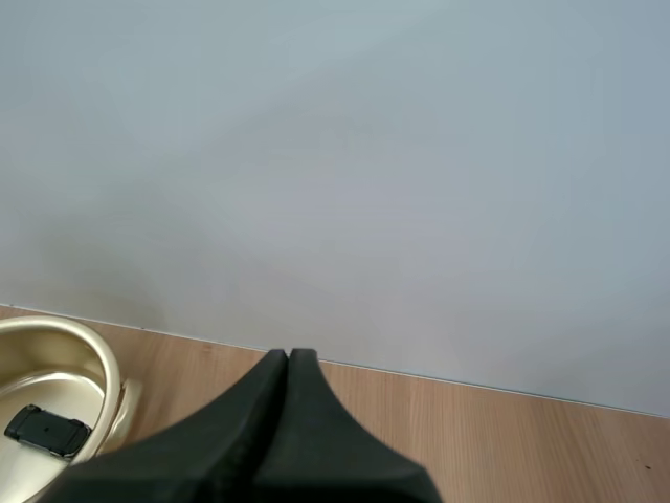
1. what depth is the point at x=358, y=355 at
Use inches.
Roughly 16.1 inches
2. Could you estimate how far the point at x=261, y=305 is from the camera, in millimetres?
Roughly 365 millimetres
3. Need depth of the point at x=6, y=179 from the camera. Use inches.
Roughly 11.3 inches
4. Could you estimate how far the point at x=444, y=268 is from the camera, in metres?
Roughly 0.299 metres
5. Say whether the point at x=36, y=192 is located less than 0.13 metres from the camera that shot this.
Nope
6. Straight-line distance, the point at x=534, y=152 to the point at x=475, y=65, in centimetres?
Roughly 6.2 centimetres
